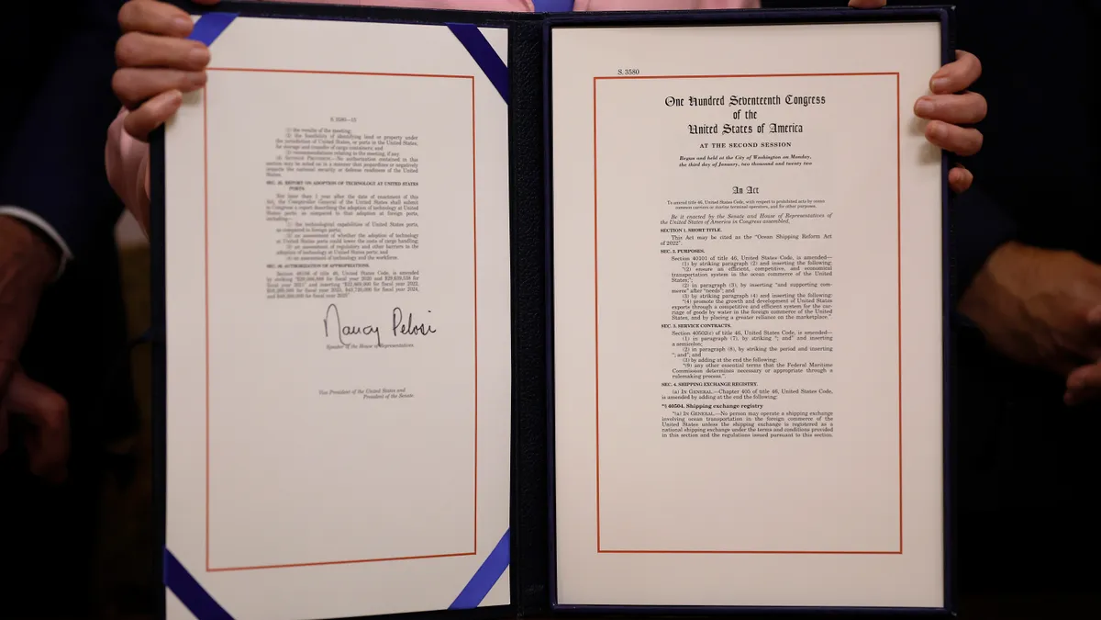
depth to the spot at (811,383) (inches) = 20
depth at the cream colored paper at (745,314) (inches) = 20
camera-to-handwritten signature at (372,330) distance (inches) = 20
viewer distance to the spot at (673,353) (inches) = 20
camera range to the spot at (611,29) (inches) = 20
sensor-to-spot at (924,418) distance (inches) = 20
